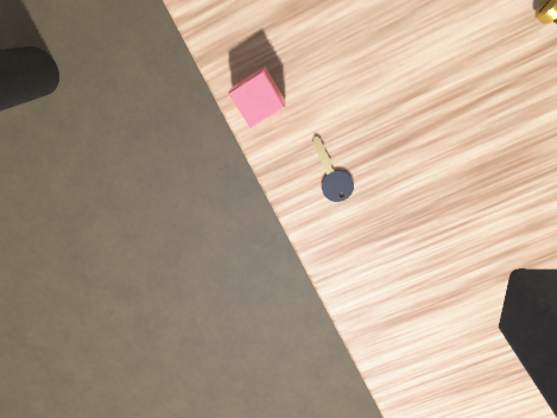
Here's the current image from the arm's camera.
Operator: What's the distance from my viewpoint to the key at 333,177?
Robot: Around 34.8 centimeters.
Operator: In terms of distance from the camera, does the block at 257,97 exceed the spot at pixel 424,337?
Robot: Nope.
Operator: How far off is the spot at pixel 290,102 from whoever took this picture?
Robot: Approximately 33.3 centimeters.
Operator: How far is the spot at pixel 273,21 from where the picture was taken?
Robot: Looks like 31.4 centimeters.
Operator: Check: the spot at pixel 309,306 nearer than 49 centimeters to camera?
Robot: Nope.
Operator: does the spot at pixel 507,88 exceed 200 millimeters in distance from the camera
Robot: Yep.
